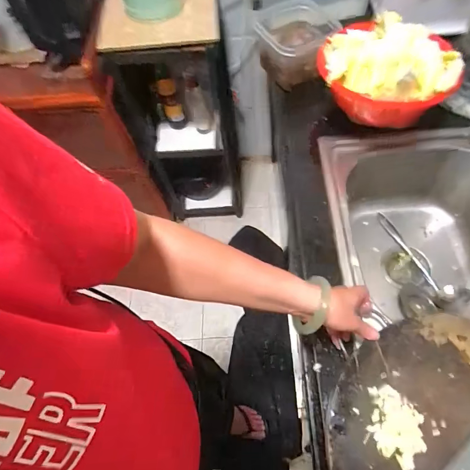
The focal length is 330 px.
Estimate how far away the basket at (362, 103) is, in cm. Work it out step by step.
Opposite edges: (318, 73), (463, 73)
Physical size ≈ 27.9 cm
Apparent size = 463 - 318 = 145 px
Distance = focal length * physical size / apparent size = 330 * 27.9 / 145 = 63.5 cm
